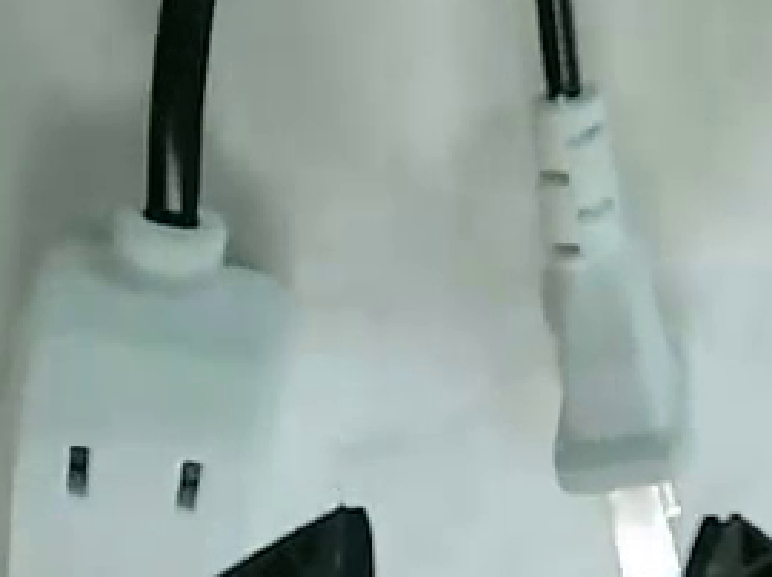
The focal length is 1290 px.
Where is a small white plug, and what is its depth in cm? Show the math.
Position in the image: (619, 444)
Edges: (555, 343), (667, 335)
Apparent size = √((667 - 555)² + (343 - 335)²) = 112 px
Physical size ≈ 1.3 cm
Distance = focal length · physical size / apparent size = 1290 · 1.3 / 112 = 15.0 cm
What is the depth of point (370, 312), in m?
0.15
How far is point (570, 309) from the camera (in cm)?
14.4
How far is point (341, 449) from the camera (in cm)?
16.0
